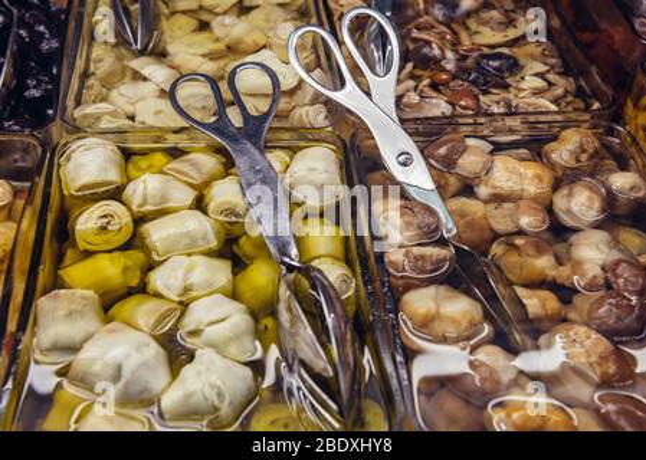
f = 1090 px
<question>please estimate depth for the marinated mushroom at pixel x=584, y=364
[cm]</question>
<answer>It's roughly 60.9 centimeters from the lens.</answer>
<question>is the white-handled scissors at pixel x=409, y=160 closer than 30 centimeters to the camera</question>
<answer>no</answer>
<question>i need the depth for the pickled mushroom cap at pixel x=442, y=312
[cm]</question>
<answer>Approximately 63.5 centimeters.</answer>
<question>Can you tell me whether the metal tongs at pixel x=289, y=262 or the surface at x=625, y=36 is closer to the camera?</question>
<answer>The metal tongs at pixel x=289, y=262 are nearer the lens.</answer>
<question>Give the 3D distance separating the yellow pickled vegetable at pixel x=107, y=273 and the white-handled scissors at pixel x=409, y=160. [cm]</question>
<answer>Best guess: 19.9 centimeters.</answer>
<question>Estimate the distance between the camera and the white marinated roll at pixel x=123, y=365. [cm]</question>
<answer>Looks like 59.1 centimeters.</answer>
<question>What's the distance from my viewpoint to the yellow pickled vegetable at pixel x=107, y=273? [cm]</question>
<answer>I'd say 64.6 centimeters.</answer>
